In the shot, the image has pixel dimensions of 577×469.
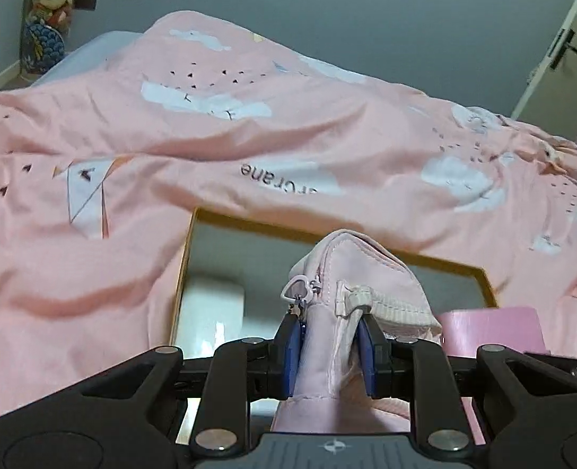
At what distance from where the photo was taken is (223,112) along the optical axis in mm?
542

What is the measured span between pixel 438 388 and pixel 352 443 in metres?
0.025

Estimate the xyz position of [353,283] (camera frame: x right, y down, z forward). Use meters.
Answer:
(0.024, 0.018, 0.143)

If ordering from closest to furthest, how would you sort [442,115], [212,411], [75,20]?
1. [212,411]
2. [442,115]
3. [75,20]

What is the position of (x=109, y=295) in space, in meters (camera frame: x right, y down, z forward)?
(-0.147, 0.049, 0.296)

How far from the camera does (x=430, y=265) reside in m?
0.355

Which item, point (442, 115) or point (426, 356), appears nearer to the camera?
point (426, 356)

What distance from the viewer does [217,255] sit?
1.038 ft

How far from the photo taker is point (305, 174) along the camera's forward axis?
0.523 m

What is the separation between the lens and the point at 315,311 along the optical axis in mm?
132

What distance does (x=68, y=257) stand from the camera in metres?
0.299

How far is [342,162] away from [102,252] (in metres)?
0.354

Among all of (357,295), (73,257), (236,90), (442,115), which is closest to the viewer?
(357,295)

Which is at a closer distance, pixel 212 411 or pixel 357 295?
pixel 212 411

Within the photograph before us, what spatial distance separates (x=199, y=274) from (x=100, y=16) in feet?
5.712

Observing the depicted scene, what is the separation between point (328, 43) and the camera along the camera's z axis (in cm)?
172.6

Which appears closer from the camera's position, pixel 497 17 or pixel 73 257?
pixel 73 257

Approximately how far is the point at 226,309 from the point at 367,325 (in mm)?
215

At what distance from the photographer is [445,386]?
0.247 feet

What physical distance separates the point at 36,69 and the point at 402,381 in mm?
1913

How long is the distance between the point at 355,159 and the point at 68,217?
39.4 centimetres

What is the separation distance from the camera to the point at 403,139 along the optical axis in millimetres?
624

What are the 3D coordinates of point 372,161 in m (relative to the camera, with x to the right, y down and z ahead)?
(0.125, -0.109, 0.576)
